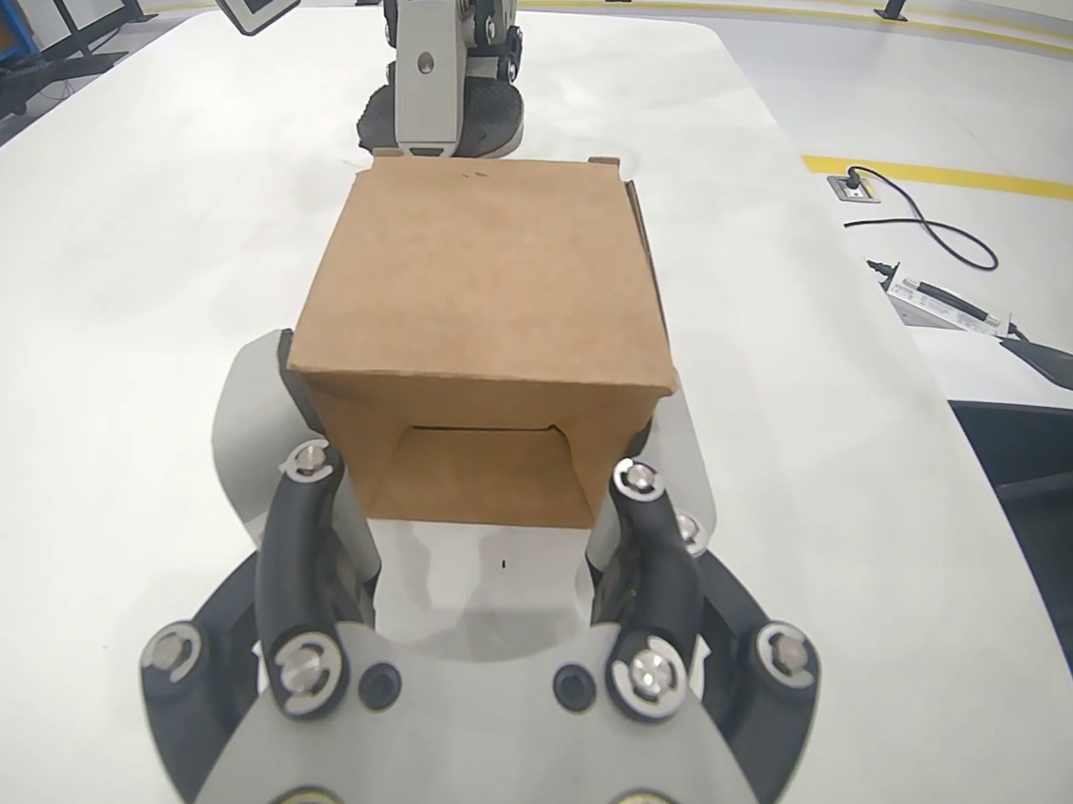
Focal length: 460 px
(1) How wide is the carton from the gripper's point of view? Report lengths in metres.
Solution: Roughly 0.079 metres.
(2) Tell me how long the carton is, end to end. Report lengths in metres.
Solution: Roughly 0.114 metres at its longest.
